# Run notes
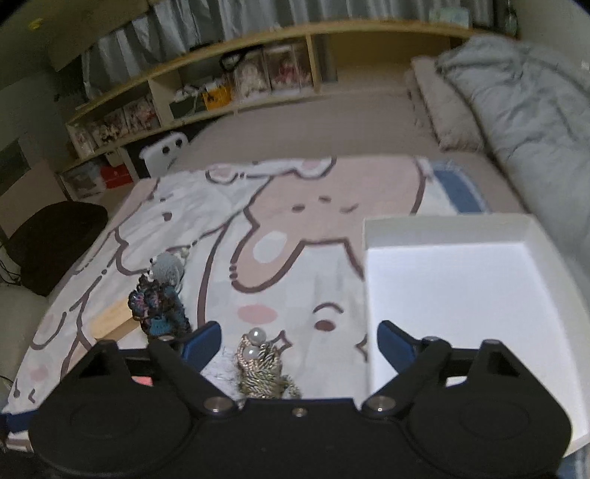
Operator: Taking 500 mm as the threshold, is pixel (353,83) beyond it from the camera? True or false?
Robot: True.
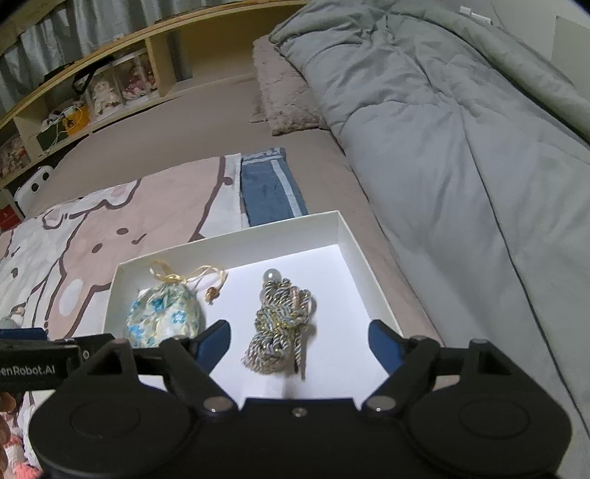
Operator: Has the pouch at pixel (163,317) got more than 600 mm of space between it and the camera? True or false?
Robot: False.
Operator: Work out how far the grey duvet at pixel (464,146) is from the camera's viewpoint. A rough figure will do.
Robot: Approximately 285 mm.
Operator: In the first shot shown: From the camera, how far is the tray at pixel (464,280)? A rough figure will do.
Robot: That's 304 mm.
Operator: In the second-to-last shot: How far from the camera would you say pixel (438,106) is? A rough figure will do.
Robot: It's roughly 619 mm from the lens.
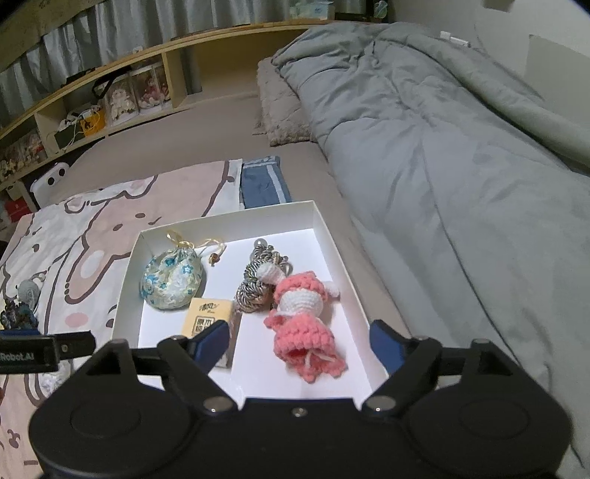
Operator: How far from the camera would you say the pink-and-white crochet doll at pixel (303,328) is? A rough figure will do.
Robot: Roughly 240 mm from the viewpoint.
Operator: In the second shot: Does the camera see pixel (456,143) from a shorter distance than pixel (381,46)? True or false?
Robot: True.
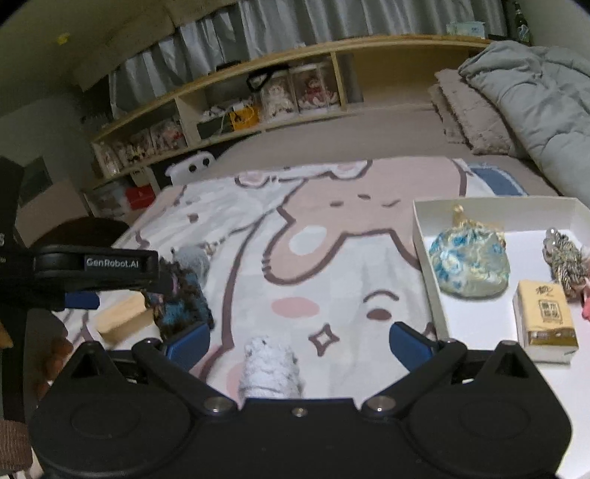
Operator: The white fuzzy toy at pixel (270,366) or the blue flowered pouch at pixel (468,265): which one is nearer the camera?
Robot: The nearer one is the white fuzzy toy.
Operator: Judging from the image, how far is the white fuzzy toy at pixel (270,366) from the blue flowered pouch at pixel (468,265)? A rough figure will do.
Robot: 196 mm or so.
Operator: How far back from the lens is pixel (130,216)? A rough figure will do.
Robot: Estimated at 1437 mm.
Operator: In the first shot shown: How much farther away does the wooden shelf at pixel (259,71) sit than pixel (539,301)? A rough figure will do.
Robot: About 766 mm.
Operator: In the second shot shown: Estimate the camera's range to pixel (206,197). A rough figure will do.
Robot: The camera is 407 mm from pixel (206,197).
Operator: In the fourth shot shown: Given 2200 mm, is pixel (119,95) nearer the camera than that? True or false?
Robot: True.
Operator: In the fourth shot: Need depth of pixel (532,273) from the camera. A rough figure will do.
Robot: 218 mm or so.
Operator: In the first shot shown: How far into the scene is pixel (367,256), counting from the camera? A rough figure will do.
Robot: Roughly 361 mm.
